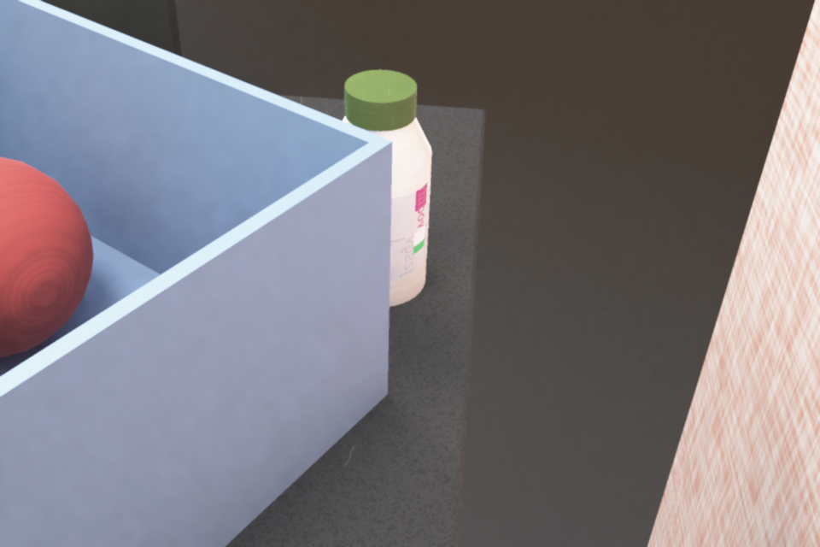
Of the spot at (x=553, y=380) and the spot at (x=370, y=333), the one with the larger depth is the spot at (x=553, y=380).
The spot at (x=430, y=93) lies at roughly 212.0 cm from the camera.
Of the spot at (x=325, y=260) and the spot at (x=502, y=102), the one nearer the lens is the spot at (x=325, y=260).
